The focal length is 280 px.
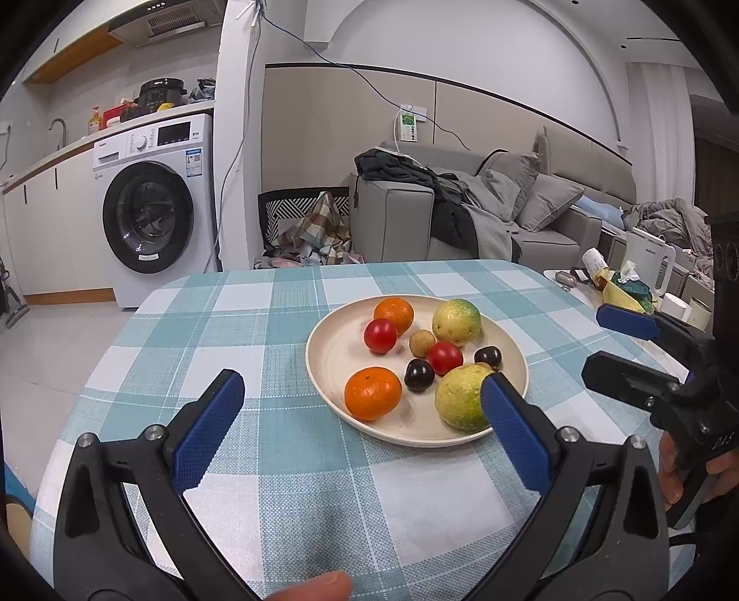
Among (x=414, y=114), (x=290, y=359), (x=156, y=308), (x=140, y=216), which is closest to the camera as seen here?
(x=290, y=359)

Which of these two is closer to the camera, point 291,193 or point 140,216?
point 140,216

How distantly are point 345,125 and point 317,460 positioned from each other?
1.616 meters

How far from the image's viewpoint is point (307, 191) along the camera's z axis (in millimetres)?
1519

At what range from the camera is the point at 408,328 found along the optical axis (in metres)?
0.301

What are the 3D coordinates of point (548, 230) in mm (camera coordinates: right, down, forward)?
(1063, -331, 1332)

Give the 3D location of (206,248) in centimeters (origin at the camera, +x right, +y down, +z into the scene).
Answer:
(-63.4, -16.7, 103.6)

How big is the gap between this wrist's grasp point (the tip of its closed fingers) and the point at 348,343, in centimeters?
14.6

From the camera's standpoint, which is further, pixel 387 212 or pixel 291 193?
pixel 291 193

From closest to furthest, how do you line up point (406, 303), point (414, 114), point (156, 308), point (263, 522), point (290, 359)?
point (263, 522) → point (290, 359) → point (406, 303) → point (156, 308) → point (414, 114)

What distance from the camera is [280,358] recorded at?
0.256 metres

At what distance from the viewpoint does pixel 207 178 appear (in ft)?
3.060

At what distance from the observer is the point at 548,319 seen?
334 millimetres

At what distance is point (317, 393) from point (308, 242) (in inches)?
52.31

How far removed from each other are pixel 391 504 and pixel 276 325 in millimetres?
225

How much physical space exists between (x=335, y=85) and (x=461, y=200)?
0.971 metres

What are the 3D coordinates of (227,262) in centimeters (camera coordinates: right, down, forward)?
(-57.1, -11.4, 112.3)

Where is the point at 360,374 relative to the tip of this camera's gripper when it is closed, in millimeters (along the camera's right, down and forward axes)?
(0, 26, 65)

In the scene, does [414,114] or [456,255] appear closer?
[456,255]

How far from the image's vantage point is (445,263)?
1.649 ft

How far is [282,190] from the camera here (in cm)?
147.4

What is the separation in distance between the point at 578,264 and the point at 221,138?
1825mm

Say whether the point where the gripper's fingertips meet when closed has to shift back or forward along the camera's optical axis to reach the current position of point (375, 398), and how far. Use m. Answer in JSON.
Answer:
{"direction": "forward", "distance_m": 0.047}

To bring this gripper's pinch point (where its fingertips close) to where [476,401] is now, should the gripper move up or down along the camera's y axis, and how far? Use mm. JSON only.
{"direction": "down", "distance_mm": 38}

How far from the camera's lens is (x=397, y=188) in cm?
91.1

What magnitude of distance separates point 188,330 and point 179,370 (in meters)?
0.070

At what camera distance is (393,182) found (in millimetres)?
983
